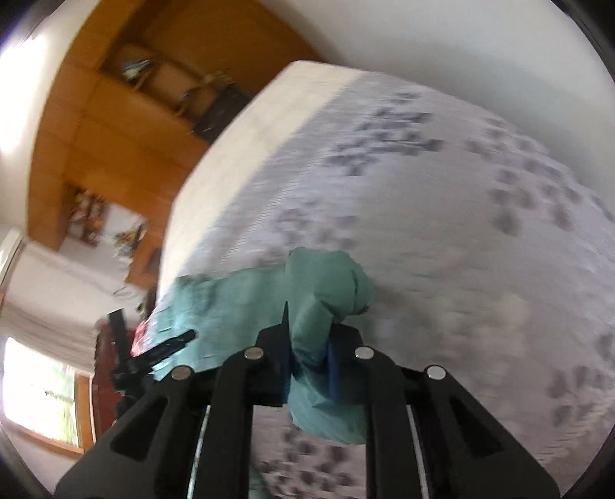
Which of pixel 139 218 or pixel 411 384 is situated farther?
pixel 139 218

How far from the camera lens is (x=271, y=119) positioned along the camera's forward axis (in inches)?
22.77

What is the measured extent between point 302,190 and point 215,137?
1384 mm

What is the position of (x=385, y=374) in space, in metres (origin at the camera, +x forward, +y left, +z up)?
(0.065, -0.025, -0.039)

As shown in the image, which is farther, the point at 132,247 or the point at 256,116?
the point at 132,247

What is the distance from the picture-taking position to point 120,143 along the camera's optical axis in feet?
4.746

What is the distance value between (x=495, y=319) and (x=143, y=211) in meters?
2.683

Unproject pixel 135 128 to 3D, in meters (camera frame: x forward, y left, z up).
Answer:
(1.433, 1.500, 1.072)

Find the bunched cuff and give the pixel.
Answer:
(326, 292)

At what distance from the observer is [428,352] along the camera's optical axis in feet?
0.533

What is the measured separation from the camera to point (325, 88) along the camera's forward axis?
455 mm

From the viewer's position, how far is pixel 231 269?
0.392 m

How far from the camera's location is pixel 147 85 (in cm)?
134.2

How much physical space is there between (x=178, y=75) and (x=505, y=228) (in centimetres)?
242.6

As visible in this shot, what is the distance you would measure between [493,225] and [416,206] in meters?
0.083

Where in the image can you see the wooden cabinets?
(115, 126)

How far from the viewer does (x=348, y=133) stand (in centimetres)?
32.8

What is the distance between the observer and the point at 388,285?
0.209 m

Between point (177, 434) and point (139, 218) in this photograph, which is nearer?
point (177, 434)
